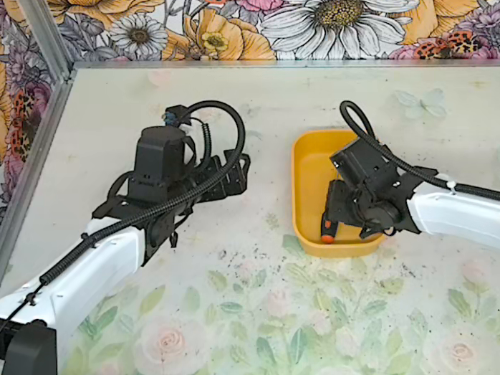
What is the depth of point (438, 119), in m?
1.14
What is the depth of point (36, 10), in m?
1.13
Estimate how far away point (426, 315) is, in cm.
87.9
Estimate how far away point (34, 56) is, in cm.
116.0
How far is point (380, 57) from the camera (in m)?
1.28
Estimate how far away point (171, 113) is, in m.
0.79
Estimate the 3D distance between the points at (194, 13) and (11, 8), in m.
0.35
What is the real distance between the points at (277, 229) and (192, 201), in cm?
25.8
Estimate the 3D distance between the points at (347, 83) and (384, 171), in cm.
48.8
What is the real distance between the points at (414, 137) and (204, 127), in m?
0.52
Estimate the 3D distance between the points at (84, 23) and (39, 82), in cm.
16.0
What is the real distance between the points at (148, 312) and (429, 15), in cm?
80.6
